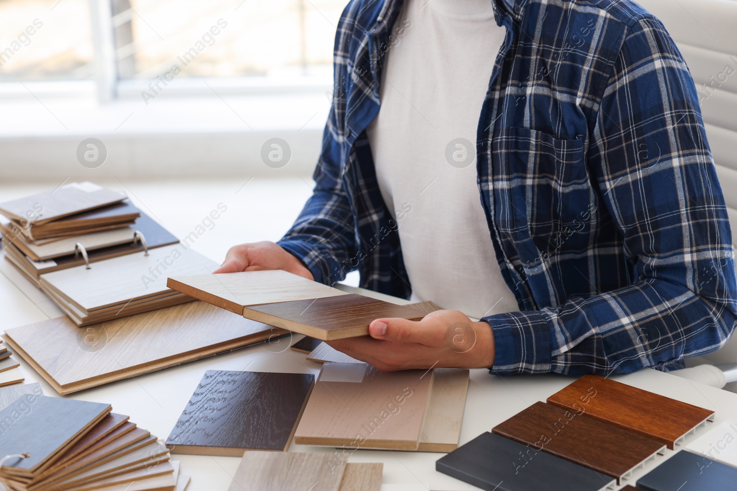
What is the longest dimension of the reddish brown wood sample at (x=580, y=439) (cm)?
15 centimeters
The beige wood sample at (x=130, y=343) or the dark brown wood sample at (x=330, y=316) bigger?
the beige wood sample
How much distance separates the camera from the beige wood sample at (x=130, y=343) (cm)?
108 centimeters
